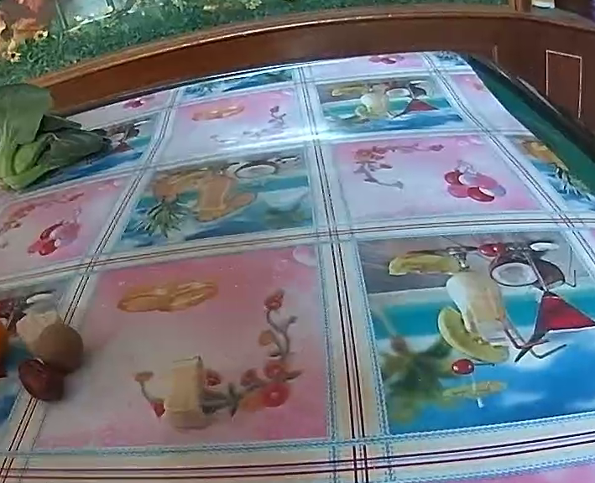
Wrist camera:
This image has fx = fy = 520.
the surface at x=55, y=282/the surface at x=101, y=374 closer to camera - The surface at x=101, y=374
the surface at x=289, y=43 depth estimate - 124.0 cm
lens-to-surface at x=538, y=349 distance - 20.6 cm
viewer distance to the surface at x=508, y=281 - 24.7 cm
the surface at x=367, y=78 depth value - 54.0 cm
